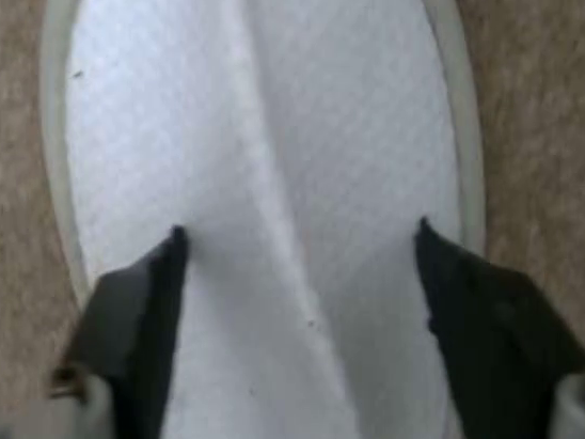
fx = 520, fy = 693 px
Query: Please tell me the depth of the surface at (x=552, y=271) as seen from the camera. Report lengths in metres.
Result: The distance between the lens and the surface at (x=552, y=271) is 0.155 m.
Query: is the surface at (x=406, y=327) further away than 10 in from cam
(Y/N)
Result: N
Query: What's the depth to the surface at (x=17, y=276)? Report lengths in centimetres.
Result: In camera coordinates, the surface at (x=17, y=276) has a depth of 16.2 cm.
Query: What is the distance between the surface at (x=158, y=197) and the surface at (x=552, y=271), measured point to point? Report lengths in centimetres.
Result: The actual distance between the surface at (x=158, y=197) and the surface at (x=552, y=271) is close to 11.3 cm.
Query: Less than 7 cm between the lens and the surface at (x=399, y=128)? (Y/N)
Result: N
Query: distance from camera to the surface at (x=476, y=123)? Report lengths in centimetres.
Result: The surface at (x=476, y=123) lies at roughly 14.1 cm from the camera.
